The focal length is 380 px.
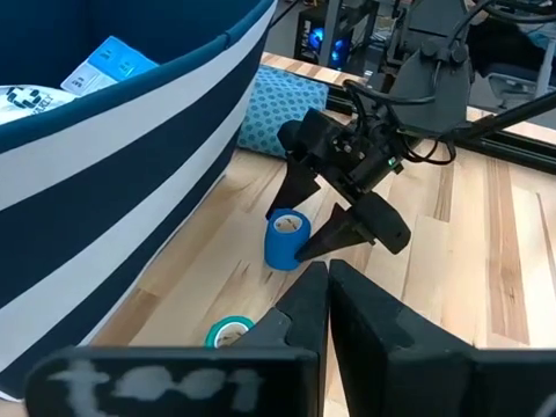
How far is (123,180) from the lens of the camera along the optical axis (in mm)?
217

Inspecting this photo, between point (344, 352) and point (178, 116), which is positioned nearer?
point (344, 352)

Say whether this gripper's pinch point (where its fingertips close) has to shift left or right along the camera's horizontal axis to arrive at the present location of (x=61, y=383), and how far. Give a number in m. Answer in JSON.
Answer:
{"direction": "left", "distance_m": 0.036}

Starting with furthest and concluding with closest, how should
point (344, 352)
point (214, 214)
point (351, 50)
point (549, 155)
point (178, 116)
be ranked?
point (351, 50), point (549, 155), point (214, 214), point (178, 116), point (344, 352)

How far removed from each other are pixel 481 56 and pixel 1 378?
2661 mm

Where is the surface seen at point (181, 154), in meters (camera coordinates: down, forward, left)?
(-0.040, 0.284, 0.072)

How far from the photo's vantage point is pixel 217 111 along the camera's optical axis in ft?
1.02

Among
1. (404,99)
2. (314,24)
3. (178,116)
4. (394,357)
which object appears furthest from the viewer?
(314,24)

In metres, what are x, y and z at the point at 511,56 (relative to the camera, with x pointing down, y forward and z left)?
(-0.891, 2.118, -1.365)

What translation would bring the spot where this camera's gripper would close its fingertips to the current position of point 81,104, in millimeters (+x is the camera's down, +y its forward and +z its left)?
(-61, 41, 92)

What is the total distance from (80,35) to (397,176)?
0.46 meters

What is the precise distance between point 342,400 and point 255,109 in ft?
1.33

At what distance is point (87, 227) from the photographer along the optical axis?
0.703 feet

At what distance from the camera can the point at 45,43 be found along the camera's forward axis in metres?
0.43

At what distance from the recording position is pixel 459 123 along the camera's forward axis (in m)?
0.28

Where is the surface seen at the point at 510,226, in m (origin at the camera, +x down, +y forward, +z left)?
(0.025, 0.500, -0.321)

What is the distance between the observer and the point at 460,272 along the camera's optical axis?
430 mm

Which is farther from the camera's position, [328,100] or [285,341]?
[328,100]

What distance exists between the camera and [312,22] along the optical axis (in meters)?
2.52

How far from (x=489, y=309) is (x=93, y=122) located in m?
0.41

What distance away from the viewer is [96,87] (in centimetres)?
43.8

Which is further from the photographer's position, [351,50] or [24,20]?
[351,50]

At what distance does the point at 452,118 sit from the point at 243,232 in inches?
10.19

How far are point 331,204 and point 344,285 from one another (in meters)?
0.42

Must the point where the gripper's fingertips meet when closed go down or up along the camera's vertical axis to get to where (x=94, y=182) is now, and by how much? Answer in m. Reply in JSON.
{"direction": "up", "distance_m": 0.033}

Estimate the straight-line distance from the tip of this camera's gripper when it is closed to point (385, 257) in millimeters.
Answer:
349

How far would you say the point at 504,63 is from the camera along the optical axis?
2.15m
